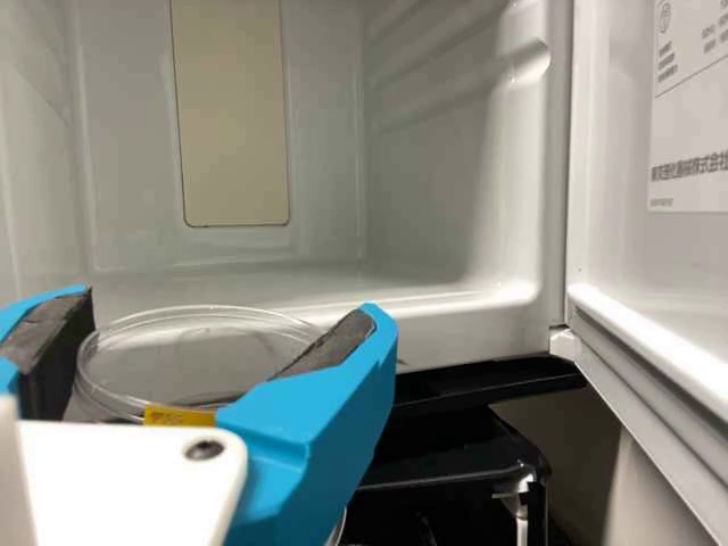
Would point <389, 306> be more than 20 in from the camera in this shot? (yes/no)
No.
Check which of point <67, 204> and point <125, 333> is farther from the camera.
Probably point <67, 204>.
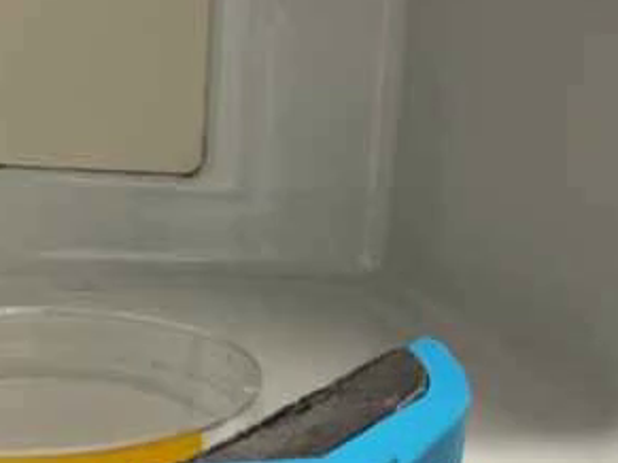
Would point <296, 100> be more than 9 in from the camera in this shot? (yes/no)
Yes.
Check which of point <504, 64> and point <115, 141> is farther from the camera.
Probably point <115, 141>.
